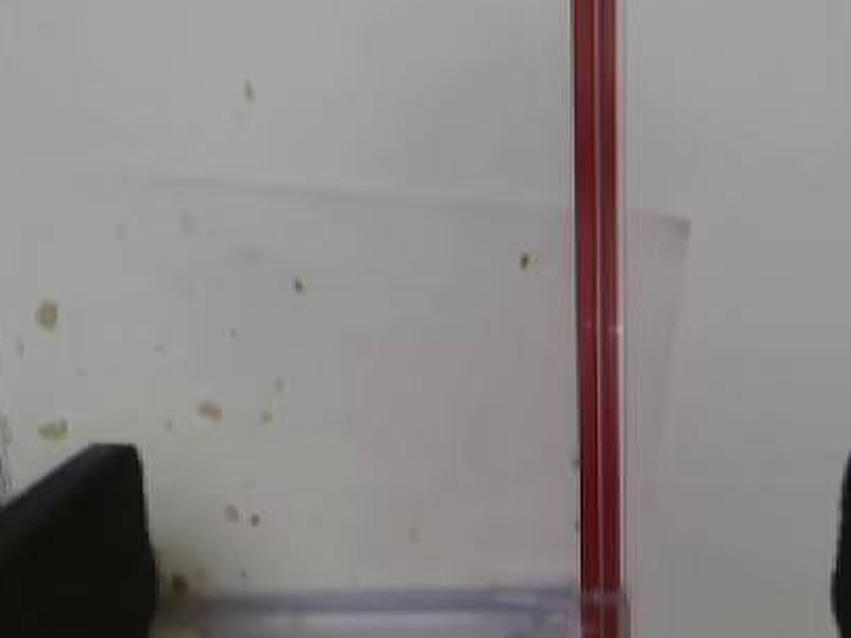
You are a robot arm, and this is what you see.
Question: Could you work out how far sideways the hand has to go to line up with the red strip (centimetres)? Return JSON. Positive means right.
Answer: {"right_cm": 2.6}

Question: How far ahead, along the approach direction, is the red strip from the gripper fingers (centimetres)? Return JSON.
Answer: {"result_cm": 13.8}

